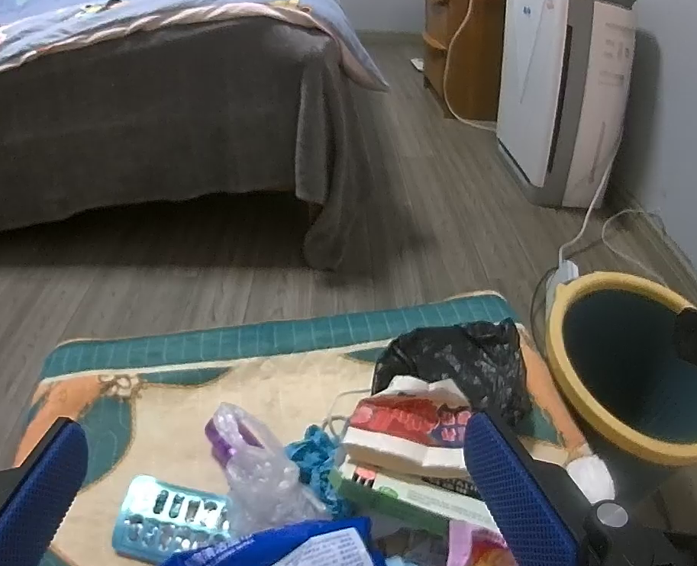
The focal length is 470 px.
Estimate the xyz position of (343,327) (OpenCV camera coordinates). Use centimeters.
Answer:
(-0.5, 4.4, 46.6)

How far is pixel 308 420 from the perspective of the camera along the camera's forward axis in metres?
0.399

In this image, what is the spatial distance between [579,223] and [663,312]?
2.207ft

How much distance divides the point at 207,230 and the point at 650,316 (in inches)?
35.52

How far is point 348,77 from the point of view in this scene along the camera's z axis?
85.2 centimetres

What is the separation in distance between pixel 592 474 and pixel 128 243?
1008mm

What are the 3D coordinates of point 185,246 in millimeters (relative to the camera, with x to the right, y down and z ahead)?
(-358, -83, 992)

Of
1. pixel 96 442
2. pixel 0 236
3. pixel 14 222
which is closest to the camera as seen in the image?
pixel 96 442

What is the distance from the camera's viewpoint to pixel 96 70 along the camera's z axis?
75.0 cm

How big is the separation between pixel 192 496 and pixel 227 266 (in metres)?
0.657

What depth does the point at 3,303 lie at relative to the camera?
0.826 metres

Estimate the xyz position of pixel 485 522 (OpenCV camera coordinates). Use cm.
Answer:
(9.5, 15.6, 27.4)

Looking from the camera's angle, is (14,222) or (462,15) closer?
(14,222)

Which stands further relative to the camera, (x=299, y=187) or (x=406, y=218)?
(x=406, y=218)

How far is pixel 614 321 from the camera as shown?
52.5 centimetres

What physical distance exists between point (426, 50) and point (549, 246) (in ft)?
4.021

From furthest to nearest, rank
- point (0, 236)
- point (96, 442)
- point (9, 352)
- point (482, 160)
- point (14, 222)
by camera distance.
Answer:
point (482, 160), point (0, 236), point (14, 222), point (9, 352), point (96, 442)

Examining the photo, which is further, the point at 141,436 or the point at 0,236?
the point at 0,236

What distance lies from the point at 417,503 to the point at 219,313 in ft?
2.051

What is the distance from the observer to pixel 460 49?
1501 millimetres

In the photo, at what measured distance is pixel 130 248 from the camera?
3.222 feet

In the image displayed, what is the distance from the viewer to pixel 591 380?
0.583 metres

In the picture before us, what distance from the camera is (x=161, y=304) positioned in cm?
84.3
